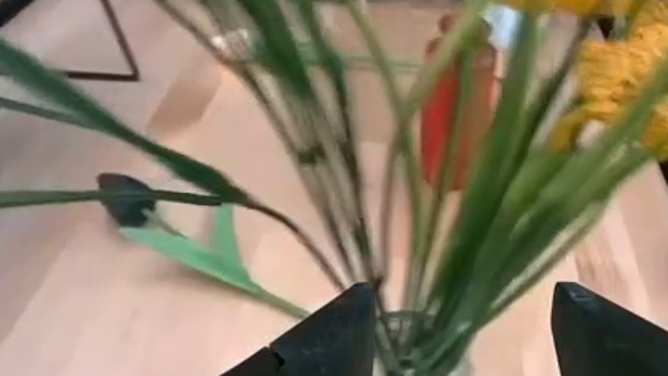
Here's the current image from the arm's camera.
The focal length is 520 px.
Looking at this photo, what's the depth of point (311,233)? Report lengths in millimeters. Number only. 400
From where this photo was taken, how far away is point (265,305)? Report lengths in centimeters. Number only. 35.6
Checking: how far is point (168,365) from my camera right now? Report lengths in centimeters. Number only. 32.9
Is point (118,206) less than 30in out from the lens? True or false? True
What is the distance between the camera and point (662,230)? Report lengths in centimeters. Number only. 37.5
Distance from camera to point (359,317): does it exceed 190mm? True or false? False
